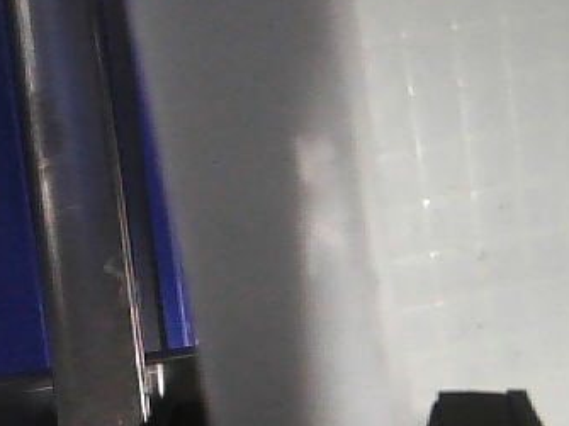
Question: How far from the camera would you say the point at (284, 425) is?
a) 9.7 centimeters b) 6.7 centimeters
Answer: b)

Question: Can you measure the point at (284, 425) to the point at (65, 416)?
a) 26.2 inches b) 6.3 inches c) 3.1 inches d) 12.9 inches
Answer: d)

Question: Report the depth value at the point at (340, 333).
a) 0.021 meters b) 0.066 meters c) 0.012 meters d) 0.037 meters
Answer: b)

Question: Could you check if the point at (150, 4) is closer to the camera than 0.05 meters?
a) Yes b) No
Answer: b)

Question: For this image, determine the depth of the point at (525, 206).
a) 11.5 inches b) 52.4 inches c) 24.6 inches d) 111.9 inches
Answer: a)

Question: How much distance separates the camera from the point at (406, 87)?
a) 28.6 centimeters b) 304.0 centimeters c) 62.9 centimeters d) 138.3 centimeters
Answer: a)

